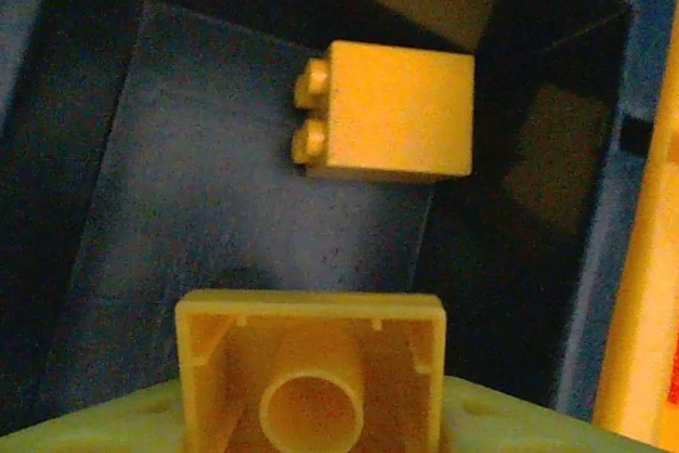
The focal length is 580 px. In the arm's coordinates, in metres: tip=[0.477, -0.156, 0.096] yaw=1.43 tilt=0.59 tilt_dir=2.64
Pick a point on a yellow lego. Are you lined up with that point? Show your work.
Yellow lego: pixel (311, 410)
Where the gripper would land: (316, 406)
Gap right in the image ≈ -0.003 m
Gap up in the image ≈ 0.003 m
Image right, in the arm's axes = (cos(yaw), sin(yaw)) = (cos(1.43), sin(1.43)) = (0.140, 0.990)
Image up, in the arm's axes = (-sin(yaw), cos(yaw)) = (-0.990, 0.140)
Move = gap right × image right + gap up × image up = -0.003 × (0.140, 0.990) + 0.003 × (-0.990, 0.140) = (-0.003, -0.003) m
Target = tip + move = (0.477, -0.156) + (-0.003, -0.003) = (0.474, -0.159) m
Distance to move = √((-0.003)² + (-0.003)²) = 0.004 m
Lined up (within 0.02 m)? 0.004 < 0.02, so yes
